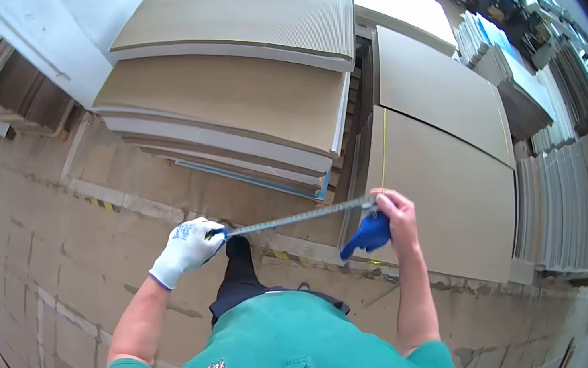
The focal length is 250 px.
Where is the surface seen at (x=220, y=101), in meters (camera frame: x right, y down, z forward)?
(-0.211, -0.251, 0.690)

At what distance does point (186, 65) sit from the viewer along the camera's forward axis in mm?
680

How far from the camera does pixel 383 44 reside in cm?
113.0

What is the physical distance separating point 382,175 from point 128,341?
984mm

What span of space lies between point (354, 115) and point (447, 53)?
2.843ft

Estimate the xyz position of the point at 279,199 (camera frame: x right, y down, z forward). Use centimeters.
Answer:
(-7.8, 8.7, 138.4)

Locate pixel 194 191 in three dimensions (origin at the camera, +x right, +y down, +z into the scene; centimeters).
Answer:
(-57.1, 3.9, 134.7)

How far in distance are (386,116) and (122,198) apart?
60.37 inches

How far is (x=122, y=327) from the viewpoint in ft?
0.916

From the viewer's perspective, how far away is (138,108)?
0.687 metres

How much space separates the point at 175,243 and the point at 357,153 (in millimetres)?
1139

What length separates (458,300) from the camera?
51.66 inches

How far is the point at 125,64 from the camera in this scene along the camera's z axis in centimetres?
70.6

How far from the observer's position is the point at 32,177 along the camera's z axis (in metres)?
1.130

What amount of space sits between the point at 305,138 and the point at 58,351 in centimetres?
204.5

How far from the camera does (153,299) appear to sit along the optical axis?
323mm

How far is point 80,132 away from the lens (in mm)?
1317
